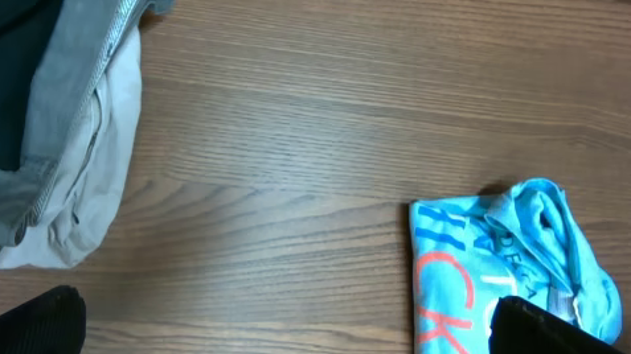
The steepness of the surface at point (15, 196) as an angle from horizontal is 39°.
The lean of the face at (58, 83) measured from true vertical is 85°.
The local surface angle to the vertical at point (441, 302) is 59°.
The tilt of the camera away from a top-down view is 15°.
